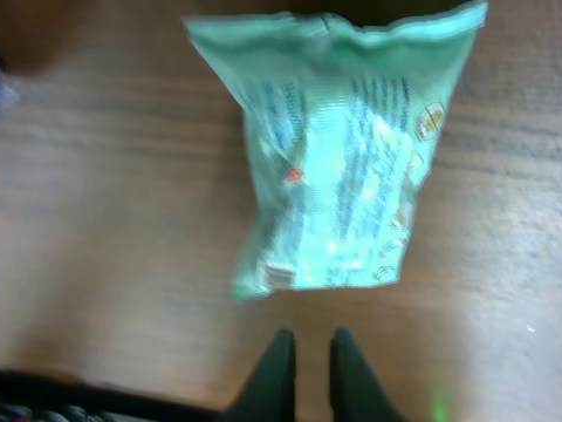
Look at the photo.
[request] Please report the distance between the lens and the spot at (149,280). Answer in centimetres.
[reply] about 25.4 cm
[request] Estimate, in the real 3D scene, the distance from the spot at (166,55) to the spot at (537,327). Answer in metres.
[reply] about 0.226 m
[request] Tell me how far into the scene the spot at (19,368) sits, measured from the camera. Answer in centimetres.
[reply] about 43.7 cm
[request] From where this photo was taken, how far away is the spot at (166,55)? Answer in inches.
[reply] about 5.7 in
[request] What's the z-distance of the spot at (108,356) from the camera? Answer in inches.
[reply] about 14.1 in
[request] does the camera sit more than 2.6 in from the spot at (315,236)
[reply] yes
